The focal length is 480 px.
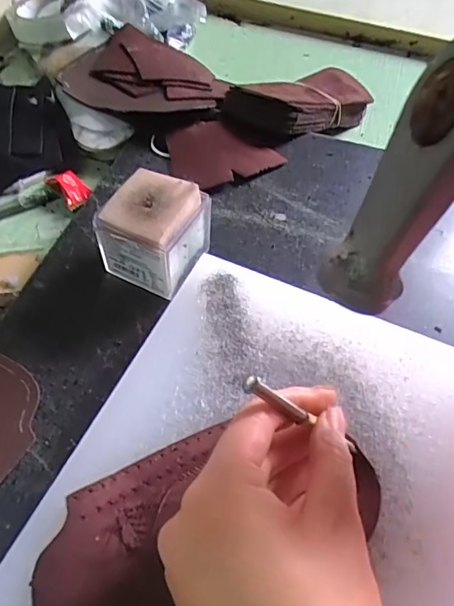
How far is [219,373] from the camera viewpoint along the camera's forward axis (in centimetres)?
26.4

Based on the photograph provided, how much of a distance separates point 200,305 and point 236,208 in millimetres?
120

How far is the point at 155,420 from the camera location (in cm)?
24.7

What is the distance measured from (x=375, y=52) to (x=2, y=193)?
17.25 inches

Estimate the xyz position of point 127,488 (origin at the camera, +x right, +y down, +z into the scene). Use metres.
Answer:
(-0.047, 0.087, 0.225)

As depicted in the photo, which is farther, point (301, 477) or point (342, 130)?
point (342, 130)

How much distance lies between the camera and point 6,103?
0.437m

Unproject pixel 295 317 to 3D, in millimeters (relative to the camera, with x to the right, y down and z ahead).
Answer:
(41, 9, 286)

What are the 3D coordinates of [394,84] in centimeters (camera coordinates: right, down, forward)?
(18.3, -23.9, 52.4)

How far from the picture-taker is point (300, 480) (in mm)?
217

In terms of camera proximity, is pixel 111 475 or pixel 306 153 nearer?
pixel 111 475

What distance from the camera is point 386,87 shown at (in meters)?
0.514

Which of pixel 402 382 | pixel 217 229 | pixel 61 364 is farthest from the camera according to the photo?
pixel 217 229

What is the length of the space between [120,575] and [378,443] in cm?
13.7

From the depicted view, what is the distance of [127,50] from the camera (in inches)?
18.54

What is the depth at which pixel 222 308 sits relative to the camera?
11.35 inches

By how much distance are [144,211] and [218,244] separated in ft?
0.260

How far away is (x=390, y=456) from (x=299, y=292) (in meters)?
0.107

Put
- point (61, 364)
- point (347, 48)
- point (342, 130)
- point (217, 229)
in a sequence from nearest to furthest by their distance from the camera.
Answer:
1. point (61, 364)
2. point (217, 229)
3. point (342, 130)
4. point (347, 48)

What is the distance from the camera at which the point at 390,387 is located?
10.35 inches

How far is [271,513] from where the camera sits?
6.35 inches

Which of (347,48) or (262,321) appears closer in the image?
(262,321)

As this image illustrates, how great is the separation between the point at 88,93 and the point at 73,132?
0.040m
